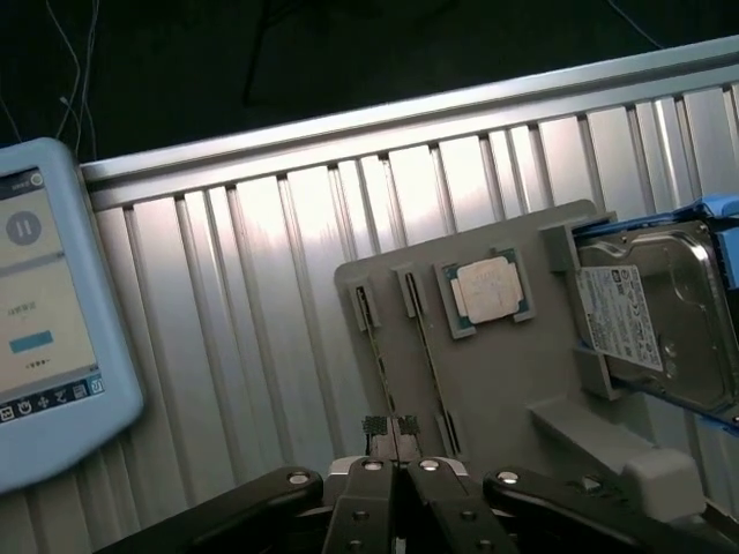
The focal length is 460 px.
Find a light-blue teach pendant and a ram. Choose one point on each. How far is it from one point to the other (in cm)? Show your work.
Light-blue teach pendant: at (46, 313), depth ≈ 31.4 cm
Ram: at (430, 359), depth ≈ 33.0 cm
Offset in the image plane ≈ 27.1 cm
Depth offset = 33.0 - 31.4 = 1.6 cm
Straight-line distance = √(offset in the image plane² + depth offset²) = √(27.1² + 1.6²) = 27.1 cm
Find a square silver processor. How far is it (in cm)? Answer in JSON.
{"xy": [487, 289], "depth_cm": 33.2}
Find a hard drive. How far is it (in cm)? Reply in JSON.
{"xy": [652, 313], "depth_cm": 24.8}
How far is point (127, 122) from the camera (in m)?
1.14
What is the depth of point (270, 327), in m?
0.35
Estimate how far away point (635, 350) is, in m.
0.27
